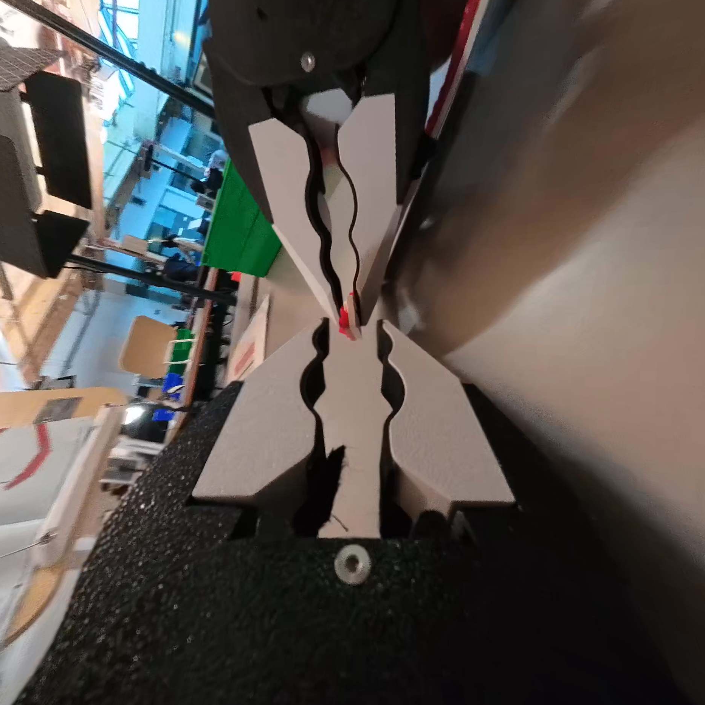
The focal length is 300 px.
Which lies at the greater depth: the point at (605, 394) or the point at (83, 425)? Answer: the point at (83, 425)
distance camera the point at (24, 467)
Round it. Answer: 13 inches
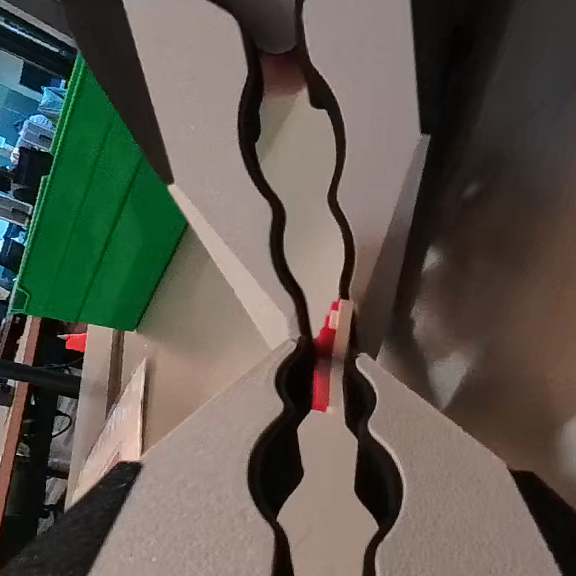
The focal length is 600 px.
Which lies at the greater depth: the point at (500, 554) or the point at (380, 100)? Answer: the point at (380, 100)
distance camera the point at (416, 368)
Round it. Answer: 7 inches
